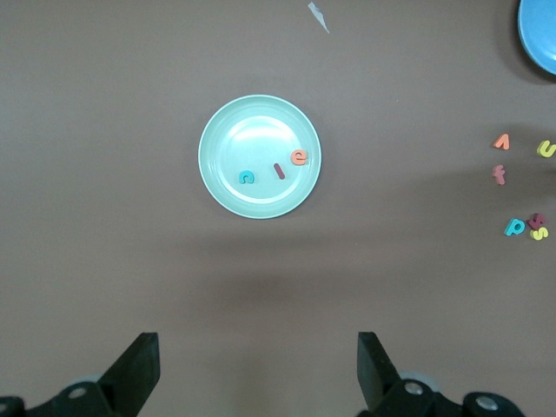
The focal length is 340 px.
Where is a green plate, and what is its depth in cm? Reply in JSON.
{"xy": [253, 130], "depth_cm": 55.2}
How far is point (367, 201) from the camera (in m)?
0.576
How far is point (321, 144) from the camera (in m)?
0.562
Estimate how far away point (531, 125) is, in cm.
55.5
